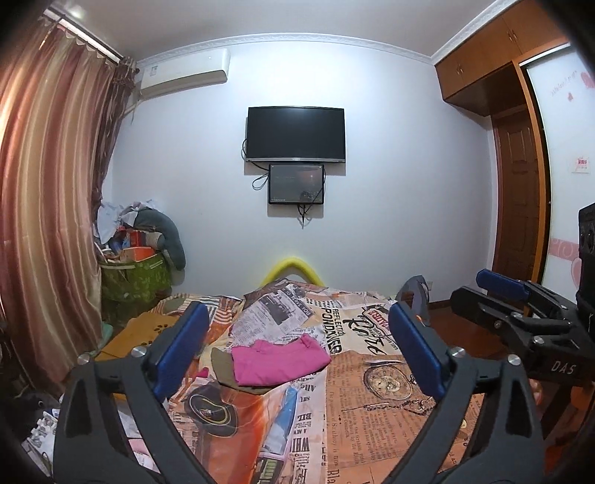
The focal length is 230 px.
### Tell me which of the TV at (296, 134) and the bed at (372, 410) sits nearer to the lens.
the bed

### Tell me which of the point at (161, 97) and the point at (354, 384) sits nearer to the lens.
the point at (354, 384)

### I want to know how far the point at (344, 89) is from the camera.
about 5.2ft

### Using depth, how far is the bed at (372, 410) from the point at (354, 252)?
about 4.9ft

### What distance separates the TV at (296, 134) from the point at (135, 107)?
about 5.3ft

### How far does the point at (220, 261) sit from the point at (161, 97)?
about 5.3ft

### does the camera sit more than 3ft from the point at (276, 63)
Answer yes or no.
yes

